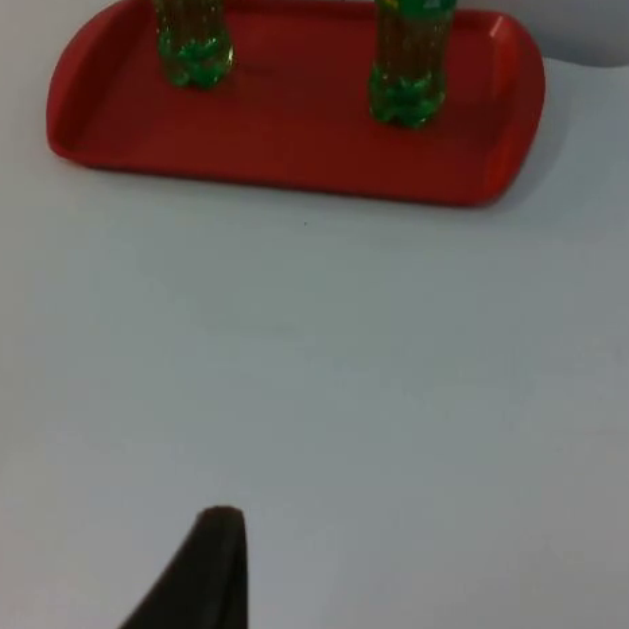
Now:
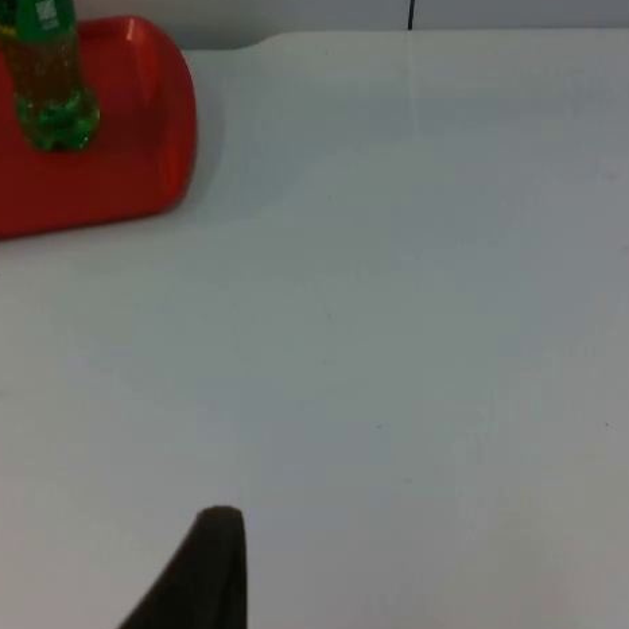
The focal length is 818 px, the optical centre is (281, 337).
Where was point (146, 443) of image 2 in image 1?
[394, 417]
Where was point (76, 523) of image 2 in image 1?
[311, 464]
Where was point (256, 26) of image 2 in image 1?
[628, 49]
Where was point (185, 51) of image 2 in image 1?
[546, 59]
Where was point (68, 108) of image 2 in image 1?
[416, 87]
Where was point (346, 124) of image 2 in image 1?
out of view
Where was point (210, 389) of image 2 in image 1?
[470, 389]
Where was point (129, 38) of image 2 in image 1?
[493, 34]
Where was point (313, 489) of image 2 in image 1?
[546, 521]
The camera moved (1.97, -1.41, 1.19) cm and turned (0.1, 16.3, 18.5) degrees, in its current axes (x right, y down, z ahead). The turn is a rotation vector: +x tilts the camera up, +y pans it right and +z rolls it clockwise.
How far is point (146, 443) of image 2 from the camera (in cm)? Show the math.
In image 1: (394, 417)
Lens distortion: small
Corrected for the turn = (394, 417) rotated by (-0.1, -16.3, -18.5) degrees = (184, 416)
Disparity in x = 184 - 146 = 38 px
Pixels from centre = 184 - 281 = -97 px
Depth = (focal length · move right - pixels from centre · move ahead) / disparity = (818 · 1.97 - (-97) · 1.19) / 38 = (1611.46 - (-115.43)) / 38 = 1726.89 / 38 = 45.4 cm
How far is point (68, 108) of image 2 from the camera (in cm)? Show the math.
In image 1: (416, 87)
Lens distortion: small
Corrected for the turn = (416, 87) rotated by (-0.1, -16.3, -18.5) degrees = (99, 94)
Disparity in x = 99 - 68 = 31 px
Pixels from centre = 99 - 281 = -182 px
Depth = (focal length · move right - pixels from centre · move ahead) / disparity = (818 · 1.97 - (-182) · 1.19) / 31 = (1611.46 - (-216.58)) / 31 = 1828.04 / 31 = 59.0 cm
